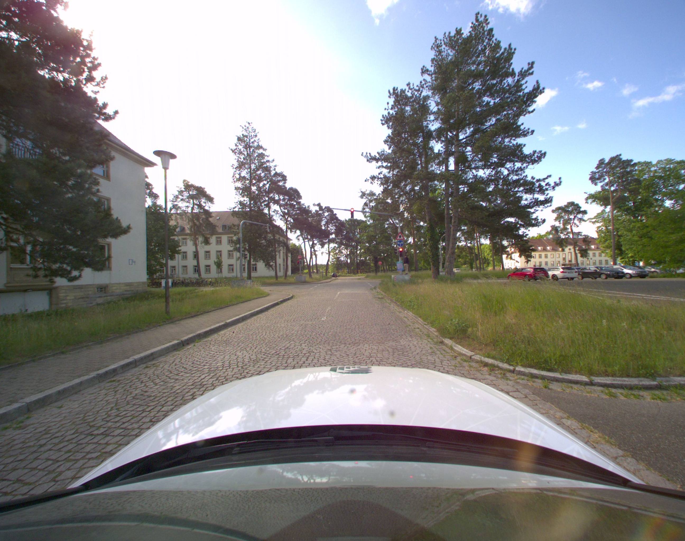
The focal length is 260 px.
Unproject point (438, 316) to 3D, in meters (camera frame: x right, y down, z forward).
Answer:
(2.61, 1.33, 7.29)

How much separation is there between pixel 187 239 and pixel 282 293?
55.8 metres

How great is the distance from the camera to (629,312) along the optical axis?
4807mm

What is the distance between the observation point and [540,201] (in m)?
19.5

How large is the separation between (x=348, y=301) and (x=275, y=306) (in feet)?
12.3

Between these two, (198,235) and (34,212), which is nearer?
(34,212)

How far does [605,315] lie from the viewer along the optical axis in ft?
18.2

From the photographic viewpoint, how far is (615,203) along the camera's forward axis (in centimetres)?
5110

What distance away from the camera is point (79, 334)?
5.81 m

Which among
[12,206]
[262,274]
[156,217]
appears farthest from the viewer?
[262,274]

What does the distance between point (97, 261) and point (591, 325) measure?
17368 mm

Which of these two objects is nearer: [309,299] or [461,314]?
[461,314]

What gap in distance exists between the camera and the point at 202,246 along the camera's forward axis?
210 ft

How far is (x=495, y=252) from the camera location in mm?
79917

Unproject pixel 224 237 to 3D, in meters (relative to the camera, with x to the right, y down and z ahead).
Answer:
(-30.66, -7.71, 63.82)

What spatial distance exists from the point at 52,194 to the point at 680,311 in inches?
641

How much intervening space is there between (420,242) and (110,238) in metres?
41.2

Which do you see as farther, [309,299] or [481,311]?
[309,299]

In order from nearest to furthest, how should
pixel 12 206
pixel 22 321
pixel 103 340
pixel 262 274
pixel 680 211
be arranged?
pixel 103 340
pixel 22 321
pixel 12 206
pixel 680 211
pixel 262 274

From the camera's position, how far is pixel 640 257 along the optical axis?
88.3 feet

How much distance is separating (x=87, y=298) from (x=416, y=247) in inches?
1552

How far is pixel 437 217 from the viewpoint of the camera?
86.7 ft

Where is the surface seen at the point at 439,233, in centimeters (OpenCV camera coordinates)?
(1897, -717, 5245)
